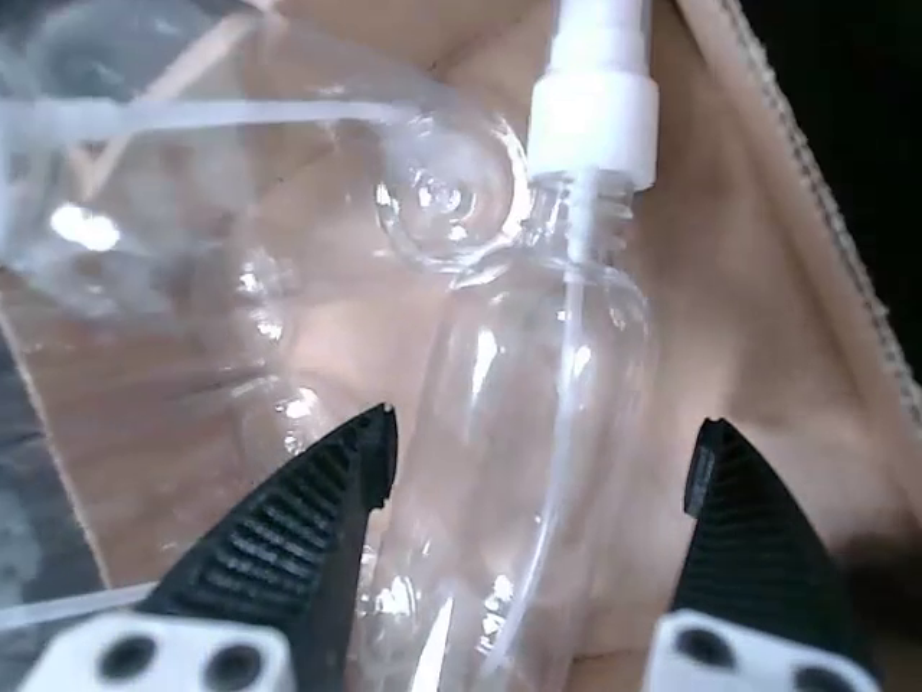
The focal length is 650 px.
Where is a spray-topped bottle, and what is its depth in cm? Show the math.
Pixel: (529, 446)
Edge pixels: (441, 329), (641, 379)
Size in pixels = √((641 − 441)² + (379 − 329)²) = 206 px
Physical size ≈ 4.9 cm
Depth = focal length × physical size ÷ size in pixels = 650 × 4.9 ÷ 206 = 15.5 cm
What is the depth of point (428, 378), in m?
0.166
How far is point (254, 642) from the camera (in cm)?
7.8
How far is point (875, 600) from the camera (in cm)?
12.7
